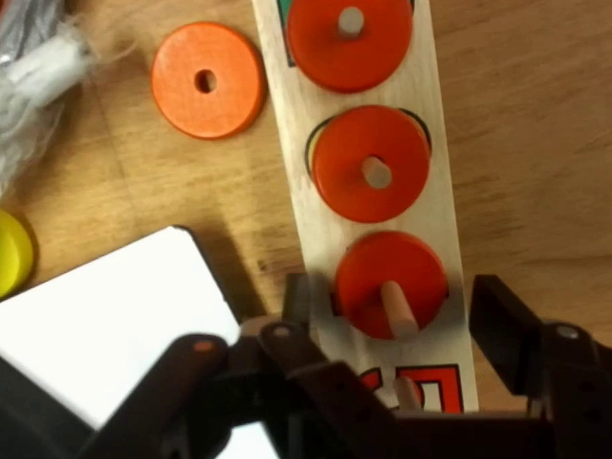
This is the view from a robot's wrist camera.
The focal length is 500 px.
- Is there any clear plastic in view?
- Yes, at the upper left.
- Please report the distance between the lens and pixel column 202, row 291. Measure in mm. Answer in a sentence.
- The picture puts pixel column 202, row 291 at a depth of 161 mm.
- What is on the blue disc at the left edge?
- That disc is yellow, not blue.
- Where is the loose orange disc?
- It is on the wooden table, next to the pale board with pegs.
